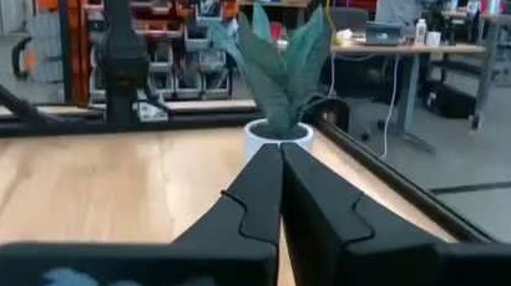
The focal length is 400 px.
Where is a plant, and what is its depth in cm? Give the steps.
Pixel: (279, 73)
Edge pixels: (248, 85), (330, 39)
Apparent size = sqrt((330 - 248)**2 + (85 - 39)**2) = 94 px
True size ~ 11.4 cm
Distance = focal length * true size / apparent size = 400 * 11.4 / 94 = 48.5 cm
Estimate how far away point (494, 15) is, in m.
2.938
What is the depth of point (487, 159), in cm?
260.7
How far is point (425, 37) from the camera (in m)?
2.593
